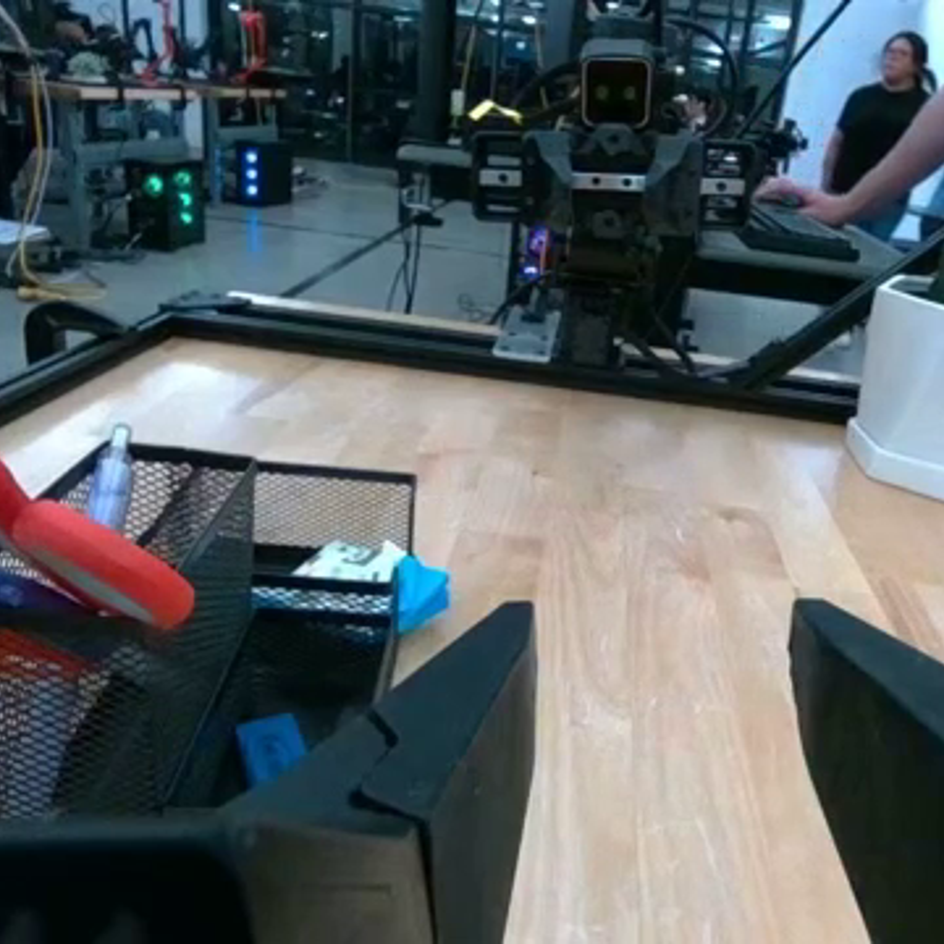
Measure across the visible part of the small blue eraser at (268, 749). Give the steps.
Real size ≈ 2.0 cm
Endpoints: (241, 756), (302, 741)
Size in the image = √((302 − 241)² + (756 − 741)²) = 63 px
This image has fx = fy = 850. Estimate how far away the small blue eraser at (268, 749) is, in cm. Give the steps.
Distance from the camera = focal length × real size ÷ size in the image = 850 × 2.0 ÷ 63 = 27.0 cm
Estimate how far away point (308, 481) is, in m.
0.434
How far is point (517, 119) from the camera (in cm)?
55.8
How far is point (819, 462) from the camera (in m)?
0.647
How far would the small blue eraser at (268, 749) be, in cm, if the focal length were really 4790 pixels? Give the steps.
Distance from the camera = focal length × real size ÷ size in the image = 4790 × 2.0 ÷ 63 = 152.1 cm
